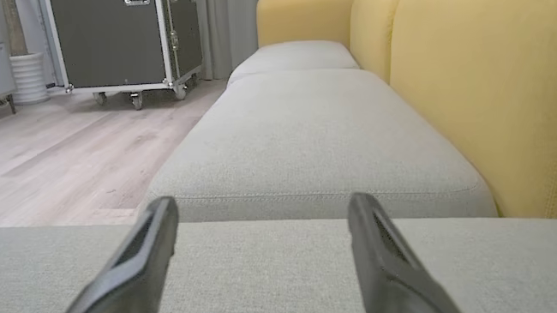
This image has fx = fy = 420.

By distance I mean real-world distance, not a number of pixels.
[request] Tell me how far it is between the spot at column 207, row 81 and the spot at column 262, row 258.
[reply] 321.5 centimeters
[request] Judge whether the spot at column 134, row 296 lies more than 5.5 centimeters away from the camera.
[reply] Yes
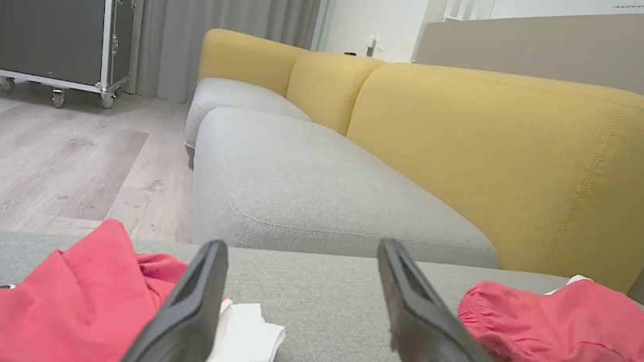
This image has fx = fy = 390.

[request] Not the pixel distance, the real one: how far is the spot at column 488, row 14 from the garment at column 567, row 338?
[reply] 188.1 centimeters
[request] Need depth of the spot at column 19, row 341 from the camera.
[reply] 16.8 centimeters
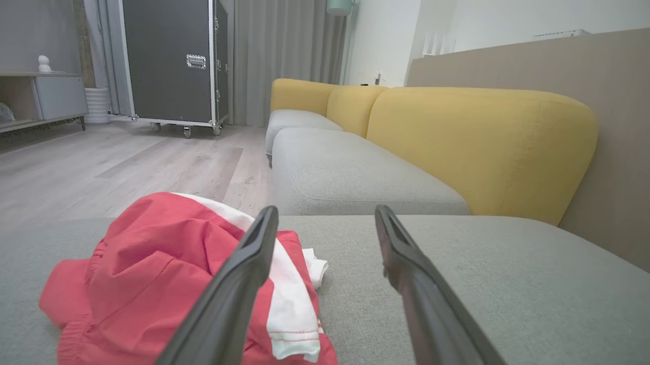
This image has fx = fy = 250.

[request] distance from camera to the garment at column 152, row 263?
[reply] 16.3 centimeters
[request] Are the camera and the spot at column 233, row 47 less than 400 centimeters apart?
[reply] Yes
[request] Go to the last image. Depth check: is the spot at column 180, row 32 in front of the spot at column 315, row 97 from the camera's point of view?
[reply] Yes
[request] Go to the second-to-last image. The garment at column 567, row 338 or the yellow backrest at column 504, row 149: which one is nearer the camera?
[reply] The garment
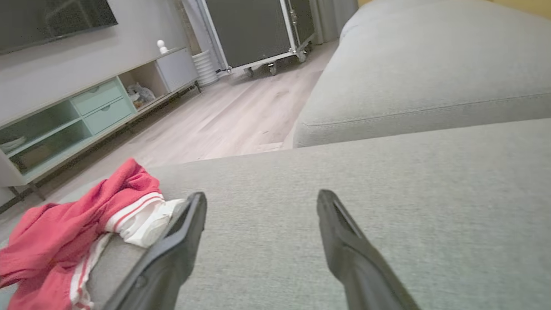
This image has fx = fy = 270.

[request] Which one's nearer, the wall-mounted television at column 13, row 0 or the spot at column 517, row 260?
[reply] The spot at column 517, row 260
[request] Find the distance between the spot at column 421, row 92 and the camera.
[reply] 47.1 centimeters
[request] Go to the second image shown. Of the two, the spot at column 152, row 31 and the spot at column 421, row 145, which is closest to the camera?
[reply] The spot at column 421, row 145
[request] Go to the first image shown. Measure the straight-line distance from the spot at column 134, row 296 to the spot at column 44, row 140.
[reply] 239.7 centimeters
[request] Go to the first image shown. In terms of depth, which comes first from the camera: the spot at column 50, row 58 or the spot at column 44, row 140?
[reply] The spot at column 44, row 140
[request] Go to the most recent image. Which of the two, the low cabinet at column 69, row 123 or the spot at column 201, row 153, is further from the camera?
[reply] The low cabinet at column 69, row 123
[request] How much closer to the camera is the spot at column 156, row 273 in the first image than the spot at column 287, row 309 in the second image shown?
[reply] 21.6 centimeters
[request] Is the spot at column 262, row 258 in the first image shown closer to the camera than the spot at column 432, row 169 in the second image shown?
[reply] Yes
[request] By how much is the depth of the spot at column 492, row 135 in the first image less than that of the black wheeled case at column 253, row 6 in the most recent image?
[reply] 167.4 centimeters
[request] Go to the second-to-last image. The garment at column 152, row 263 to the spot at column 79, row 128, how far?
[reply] 309.0 centimeters
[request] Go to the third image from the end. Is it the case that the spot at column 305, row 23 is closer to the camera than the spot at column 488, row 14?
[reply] No
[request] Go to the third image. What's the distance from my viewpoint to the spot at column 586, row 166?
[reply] 70.7 centimeters
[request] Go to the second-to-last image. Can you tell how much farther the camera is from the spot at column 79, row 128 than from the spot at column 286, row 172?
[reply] 142.5 centimeters
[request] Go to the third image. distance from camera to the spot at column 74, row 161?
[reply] 148.9 centimeters
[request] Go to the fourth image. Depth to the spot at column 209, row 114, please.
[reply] 210.6 centimeters
